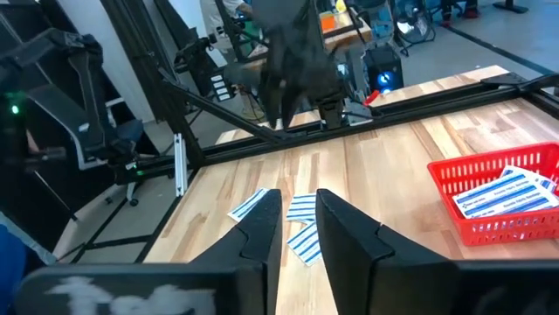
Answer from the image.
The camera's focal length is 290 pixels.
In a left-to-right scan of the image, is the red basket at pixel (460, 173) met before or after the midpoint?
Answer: After.
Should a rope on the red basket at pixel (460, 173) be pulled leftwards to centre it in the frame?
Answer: Yes.
